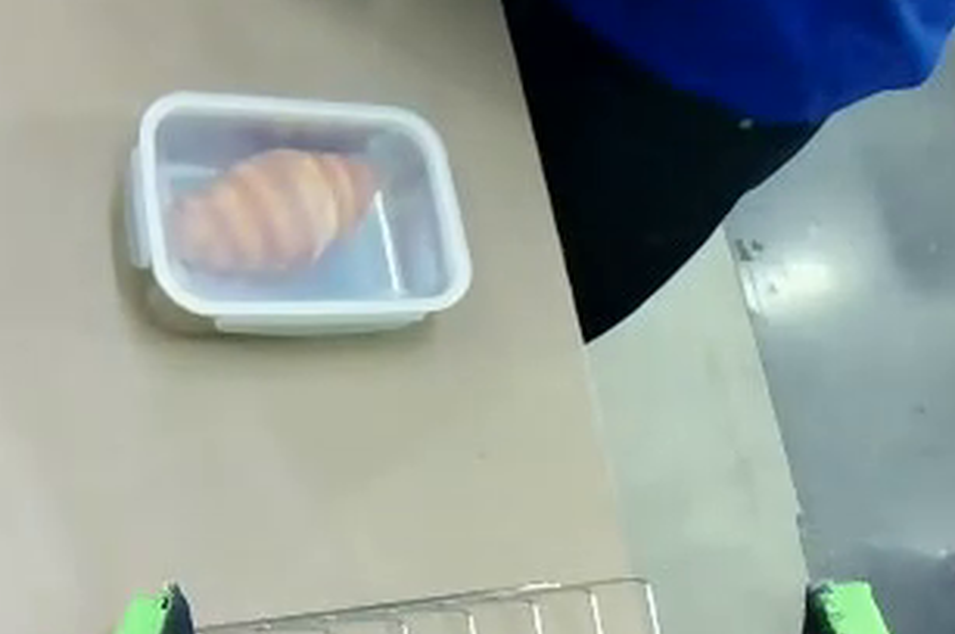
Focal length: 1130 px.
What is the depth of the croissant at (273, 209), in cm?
64.6
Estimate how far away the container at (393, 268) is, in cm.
66.4
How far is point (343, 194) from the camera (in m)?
0.665
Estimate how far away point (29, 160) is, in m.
0.620
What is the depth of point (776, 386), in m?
2.111
